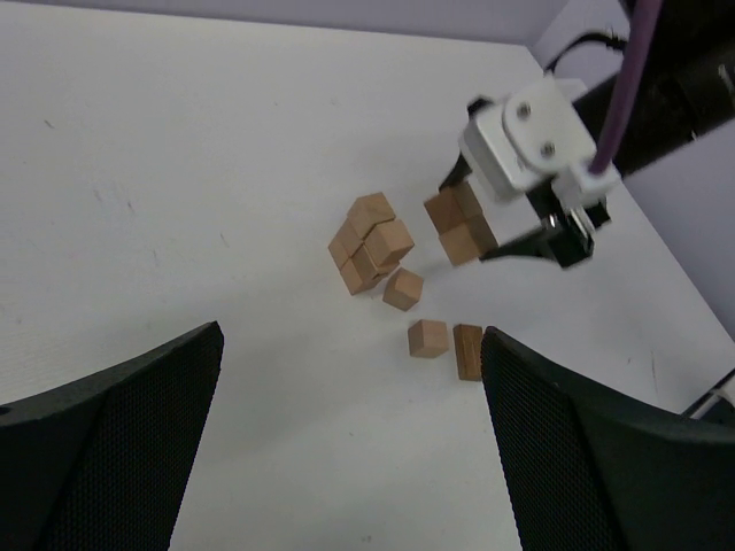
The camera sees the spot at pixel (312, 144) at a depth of 21.4 inches.
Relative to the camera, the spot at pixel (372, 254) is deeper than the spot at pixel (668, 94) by 7.6 inches.
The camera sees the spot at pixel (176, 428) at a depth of 4.5 inches.
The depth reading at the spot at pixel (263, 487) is 14.0 inches.
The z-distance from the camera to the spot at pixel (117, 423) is 3.5 inches.
